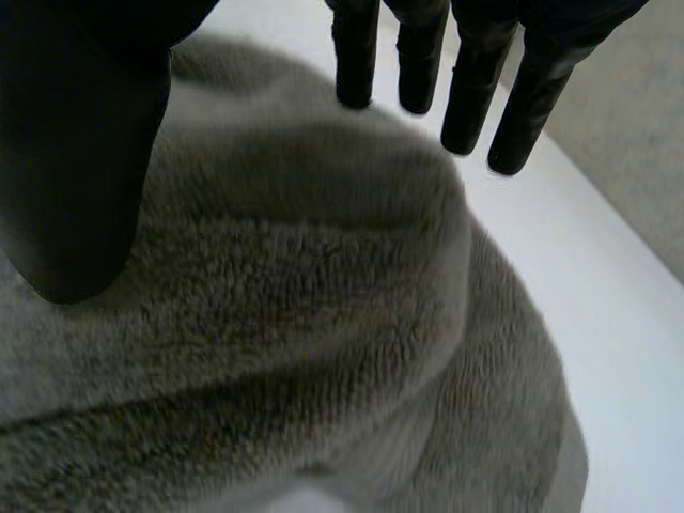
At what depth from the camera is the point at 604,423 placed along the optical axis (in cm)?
30.7

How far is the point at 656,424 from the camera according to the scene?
0.33 meters

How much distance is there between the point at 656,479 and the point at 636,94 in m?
0.58

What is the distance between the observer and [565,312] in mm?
376

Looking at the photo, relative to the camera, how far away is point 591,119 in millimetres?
695

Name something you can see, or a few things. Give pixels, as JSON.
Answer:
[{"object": "towel", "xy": [322, 322]}]

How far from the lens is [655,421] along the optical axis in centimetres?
33.6

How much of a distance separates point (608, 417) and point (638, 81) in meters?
0.57

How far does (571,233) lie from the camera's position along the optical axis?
50.1 cm

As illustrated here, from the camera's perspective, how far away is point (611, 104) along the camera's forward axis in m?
0.67

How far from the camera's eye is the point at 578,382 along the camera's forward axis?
32.3cm

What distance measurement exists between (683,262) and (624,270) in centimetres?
15.0

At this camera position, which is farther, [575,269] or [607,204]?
[607,204]

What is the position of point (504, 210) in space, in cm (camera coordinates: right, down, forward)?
(17.9, -4.6, 45.2)

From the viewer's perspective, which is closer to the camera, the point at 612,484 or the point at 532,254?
the point at 612,484

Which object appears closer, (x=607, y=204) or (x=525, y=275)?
(x=525, y=275)

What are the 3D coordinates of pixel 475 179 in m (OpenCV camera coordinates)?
(0.151, -0.082, 0.464)

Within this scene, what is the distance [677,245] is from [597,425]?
426 mm
